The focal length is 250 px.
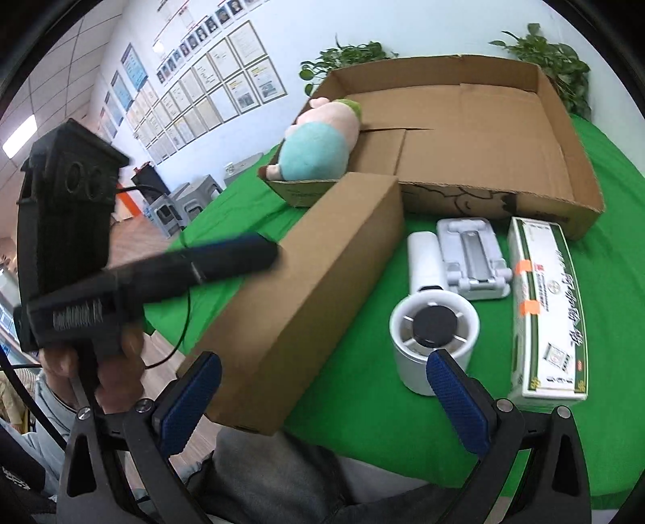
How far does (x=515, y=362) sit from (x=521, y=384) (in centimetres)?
3.0

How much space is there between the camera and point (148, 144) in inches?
91.00

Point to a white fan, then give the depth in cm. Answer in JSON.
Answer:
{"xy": [433, 326], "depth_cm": 14.0}

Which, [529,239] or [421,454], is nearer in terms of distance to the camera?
[421,454]

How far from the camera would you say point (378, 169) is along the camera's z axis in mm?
346

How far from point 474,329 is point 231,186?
702 mm

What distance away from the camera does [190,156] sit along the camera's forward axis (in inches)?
86.71

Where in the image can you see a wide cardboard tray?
(556,132)

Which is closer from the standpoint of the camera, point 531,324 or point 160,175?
point 531,324

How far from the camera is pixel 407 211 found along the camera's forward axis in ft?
0.951

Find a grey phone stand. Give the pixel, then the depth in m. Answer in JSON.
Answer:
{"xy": [472, 258], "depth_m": 0.207}

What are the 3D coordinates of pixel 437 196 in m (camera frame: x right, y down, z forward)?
(0.127, -0.092, 0.244)

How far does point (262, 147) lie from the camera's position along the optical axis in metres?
1.765

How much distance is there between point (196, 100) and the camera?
1.543 m

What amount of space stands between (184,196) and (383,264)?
87.03 inches

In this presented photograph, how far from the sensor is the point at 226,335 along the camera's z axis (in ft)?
0.550

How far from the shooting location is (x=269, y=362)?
0.516 feet

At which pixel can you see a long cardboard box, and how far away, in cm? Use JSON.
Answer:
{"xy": [323, 258], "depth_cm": 19.3}

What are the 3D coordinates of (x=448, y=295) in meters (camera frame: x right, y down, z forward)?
(0.085, 0.011, 0.154)

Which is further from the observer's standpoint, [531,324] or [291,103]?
[291,103]

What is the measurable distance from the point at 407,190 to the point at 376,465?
0.270 m
